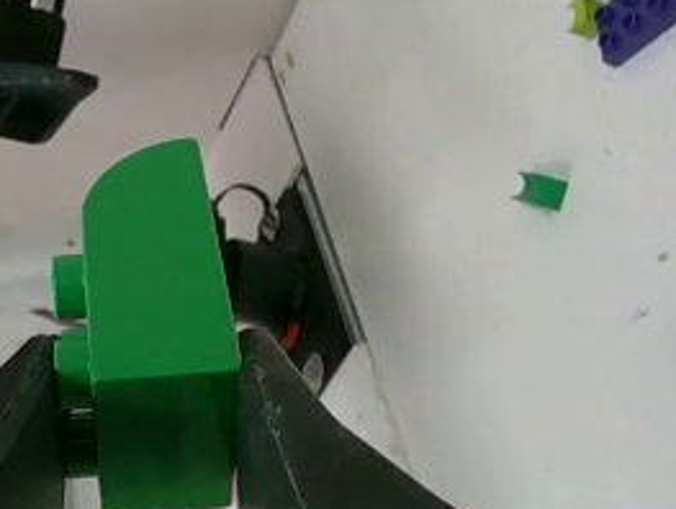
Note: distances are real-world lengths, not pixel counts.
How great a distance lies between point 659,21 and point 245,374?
42.0 cm

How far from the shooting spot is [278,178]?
871 millimetres

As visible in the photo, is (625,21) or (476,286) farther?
(476,286)

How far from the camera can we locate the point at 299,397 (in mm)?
115

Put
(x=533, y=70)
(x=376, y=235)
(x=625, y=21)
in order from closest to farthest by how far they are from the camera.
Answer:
1. (x=625, y=21)
2. (x=533, y=70)
3. (x=376, y=235)

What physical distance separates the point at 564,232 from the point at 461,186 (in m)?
0.11

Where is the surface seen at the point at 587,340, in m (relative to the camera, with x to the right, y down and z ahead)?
(0.115, 0.040, 0.500)

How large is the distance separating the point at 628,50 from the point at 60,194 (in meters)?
0.67

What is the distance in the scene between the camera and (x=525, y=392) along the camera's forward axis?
0.53 m

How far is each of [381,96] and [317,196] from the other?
0.340 feet

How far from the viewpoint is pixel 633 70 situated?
0.51 m

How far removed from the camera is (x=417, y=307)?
2.106 feet

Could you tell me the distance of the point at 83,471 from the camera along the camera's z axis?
0.14 metres

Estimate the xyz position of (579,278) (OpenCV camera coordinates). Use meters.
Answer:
(0.115, 0.011, 0.515)

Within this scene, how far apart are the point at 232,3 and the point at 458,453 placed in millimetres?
518

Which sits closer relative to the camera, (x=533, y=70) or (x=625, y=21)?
(x=625, y=21)

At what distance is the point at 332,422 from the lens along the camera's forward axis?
4.18 inches

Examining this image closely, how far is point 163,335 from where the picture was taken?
130mm

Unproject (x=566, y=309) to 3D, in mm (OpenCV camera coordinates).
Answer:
(110, 27, 518)

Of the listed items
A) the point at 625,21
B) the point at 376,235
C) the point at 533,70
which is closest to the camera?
the point at 625,21

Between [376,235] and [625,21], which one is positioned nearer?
[625,21]

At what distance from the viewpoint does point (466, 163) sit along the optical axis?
626 millimetres

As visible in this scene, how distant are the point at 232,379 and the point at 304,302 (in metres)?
0.63
